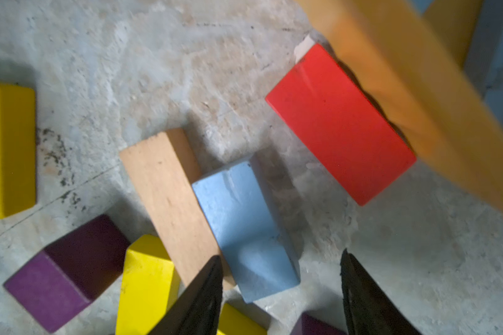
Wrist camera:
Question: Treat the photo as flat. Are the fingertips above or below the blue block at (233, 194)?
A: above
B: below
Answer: B: below

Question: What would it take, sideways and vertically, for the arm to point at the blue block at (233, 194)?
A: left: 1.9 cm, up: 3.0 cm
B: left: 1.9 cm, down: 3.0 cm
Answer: A: left: 1.9 cm, up: 3.0 cm

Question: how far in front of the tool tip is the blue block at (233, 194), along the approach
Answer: 1.0 cm.

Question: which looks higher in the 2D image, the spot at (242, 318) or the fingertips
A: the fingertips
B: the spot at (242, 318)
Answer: A: the fingertips

